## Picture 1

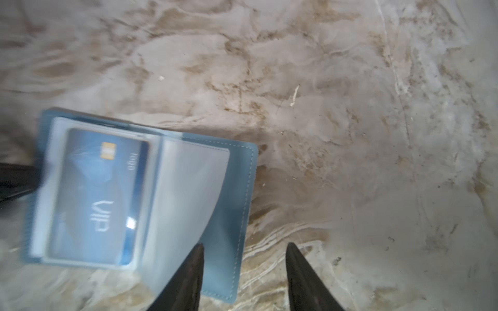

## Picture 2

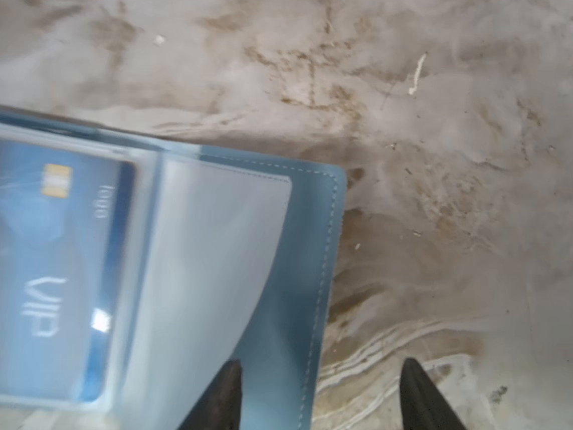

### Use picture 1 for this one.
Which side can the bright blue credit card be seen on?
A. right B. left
B. left

